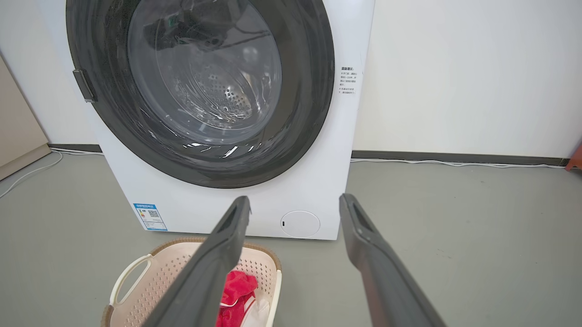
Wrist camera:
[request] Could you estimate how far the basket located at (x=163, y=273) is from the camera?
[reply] 19.9 inches
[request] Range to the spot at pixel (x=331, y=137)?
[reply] 19.6 inches
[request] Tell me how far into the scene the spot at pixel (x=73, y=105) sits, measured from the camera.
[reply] 42.5 inches
